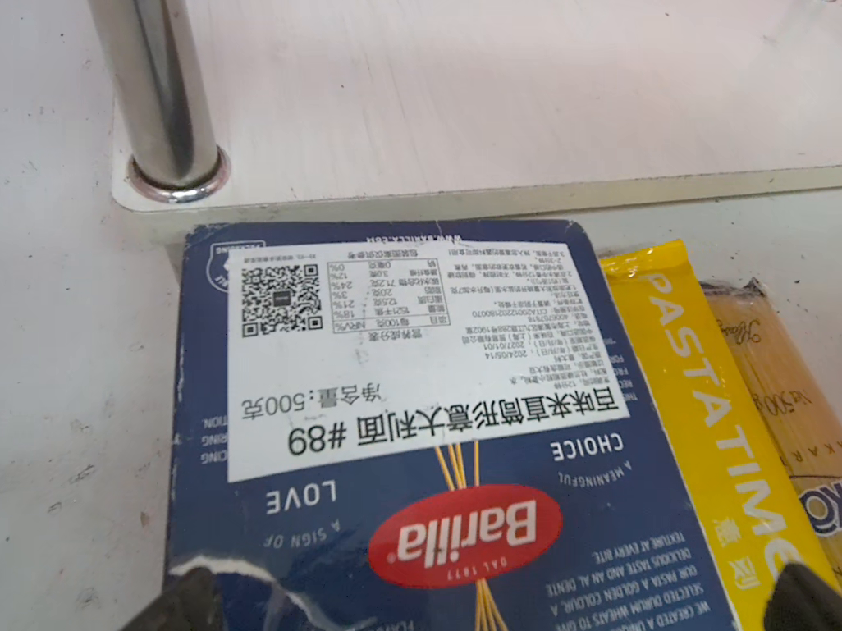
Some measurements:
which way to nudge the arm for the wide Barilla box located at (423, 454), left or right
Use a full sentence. To line up with the wide Barilla box located at (423, 454), the gripper must shift left.
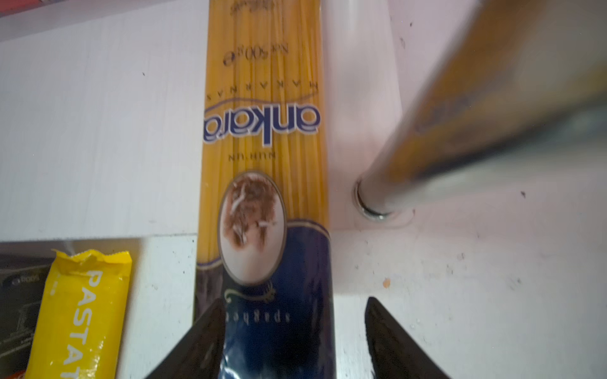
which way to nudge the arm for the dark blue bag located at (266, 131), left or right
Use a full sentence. To line up with the dark blue bag located at (266, 131), the gripper must shift left.
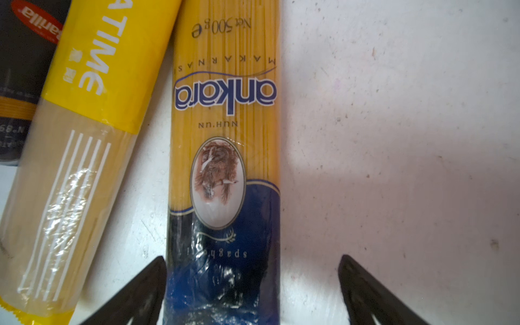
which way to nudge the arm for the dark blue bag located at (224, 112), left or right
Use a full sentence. To line up with the dark blue bag located at (224, 112), the gripper must shift left.
